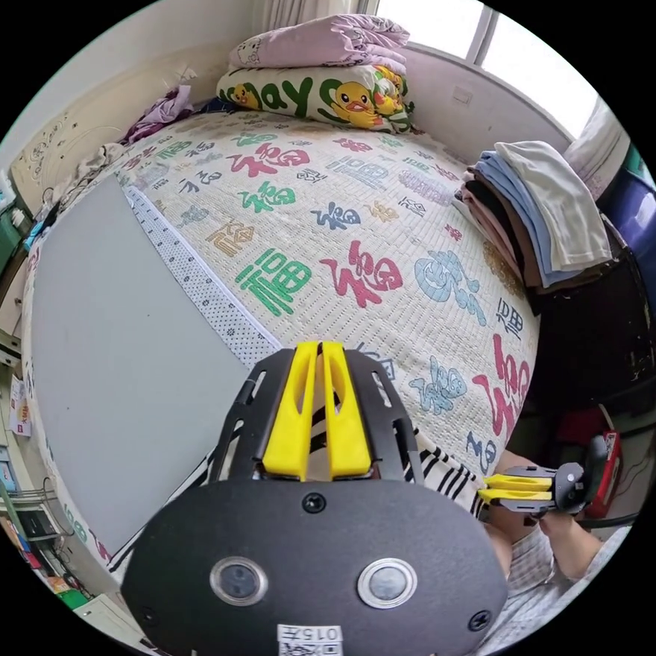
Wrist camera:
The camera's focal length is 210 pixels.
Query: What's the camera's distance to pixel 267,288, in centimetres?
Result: About 30.8 cm.
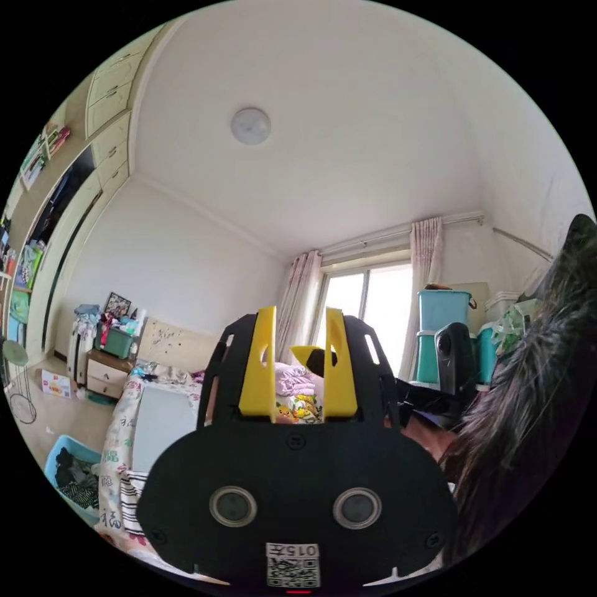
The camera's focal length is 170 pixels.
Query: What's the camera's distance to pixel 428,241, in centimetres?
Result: About 196.5 cm.
